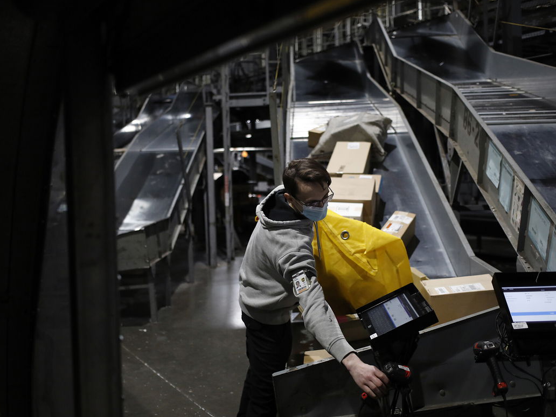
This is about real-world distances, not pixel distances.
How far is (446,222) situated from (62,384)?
4.11m

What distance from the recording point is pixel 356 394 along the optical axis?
2.64 meters

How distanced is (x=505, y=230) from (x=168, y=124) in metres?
9.00

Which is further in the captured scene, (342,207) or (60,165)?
(342,207)

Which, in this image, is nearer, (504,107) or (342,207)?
(342,207)

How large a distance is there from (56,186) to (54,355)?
664mm

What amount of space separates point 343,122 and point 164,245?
10.0ft

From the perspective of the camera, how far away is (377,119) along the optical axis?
6.72 meters

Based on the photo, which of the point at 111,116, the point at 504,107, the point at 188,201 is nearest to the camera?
the point at 111,116

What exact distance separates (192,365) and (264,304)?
2.74 metres

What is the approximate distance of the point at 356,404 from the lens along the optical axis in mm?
2642

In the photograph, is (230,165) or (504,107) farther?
(230,165)

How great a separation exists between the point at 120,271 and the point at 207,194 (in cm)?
291

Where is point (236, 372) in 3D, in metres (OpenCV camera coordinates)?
(-0.40, 1.58, 4.63)

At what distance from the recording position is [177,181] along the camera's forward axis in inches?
363

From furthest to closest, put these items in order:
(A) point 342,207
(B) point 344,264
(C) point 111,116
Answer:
(A) point 342,207
(B) point 344,264
(C) point 111,116

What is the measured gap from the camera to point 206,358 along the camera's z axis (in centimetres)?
499

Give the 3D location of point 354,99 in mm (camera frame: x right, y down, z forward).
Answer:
(1674, -2385, 10614)

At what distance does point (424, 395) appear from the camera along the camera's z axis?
2706 millimetres

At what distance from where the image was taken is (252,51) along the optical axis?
0.95 m

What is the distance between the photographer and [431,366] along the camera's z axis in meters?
2.70

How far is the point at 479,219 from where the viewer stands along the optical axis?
9.06m

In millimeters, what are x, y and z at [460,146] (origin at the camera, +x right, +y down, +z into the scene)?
(2341, -799, 6208)
